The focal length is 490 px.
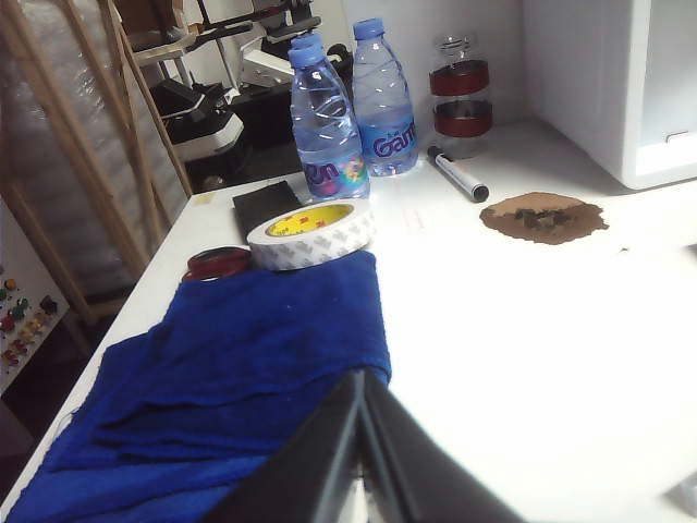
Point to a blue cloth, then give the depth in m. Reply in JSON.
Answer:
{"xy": [229, 392], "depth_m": 0.297}

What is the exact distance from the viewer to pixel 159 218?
1.32m

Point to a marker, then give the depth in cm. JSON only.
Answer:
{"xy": [456, 174], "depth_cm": 50.7}

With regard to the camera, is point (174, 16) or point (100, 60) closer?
point (100, 60)

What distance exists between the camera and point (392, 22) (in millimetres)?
550

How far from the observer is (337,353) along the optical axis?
0.31 metres

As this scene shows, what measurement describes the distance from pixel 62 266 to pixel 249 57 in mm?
790

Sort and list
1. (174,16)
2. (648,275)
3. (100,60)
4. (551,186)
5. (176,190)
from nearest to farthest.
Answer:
(648,275), (551,186), (100,60), (176,190), (174,16)

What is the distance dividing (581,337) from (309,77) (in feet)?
1.13

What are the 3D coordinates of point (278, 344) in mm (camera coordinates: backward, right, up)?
(-325, -52, -54)

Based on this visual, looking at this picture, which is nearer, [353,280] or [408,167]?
[353,280]

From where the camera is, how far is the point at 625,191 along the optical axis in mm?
420

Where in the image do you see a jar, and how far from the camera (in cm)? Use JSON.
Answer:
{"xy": [459, 82], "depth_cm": 54.8}

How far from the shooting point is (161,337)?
362mm

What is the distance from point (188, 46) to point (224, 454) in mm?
1597

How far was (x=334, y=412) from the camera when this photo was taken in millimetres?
77

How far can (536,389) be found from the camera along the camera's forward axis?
0.883 ft

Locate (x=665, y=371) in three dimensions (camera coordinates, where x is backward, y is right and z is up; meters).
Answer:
(-0.263, 0.163, -0.057)

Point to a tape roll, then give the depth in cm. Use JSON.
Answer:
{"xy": [309, 231], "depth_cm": 40.8}

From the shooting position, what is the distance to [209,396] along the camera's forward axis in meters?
0.30

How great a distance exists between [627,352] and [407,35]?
42.5cm
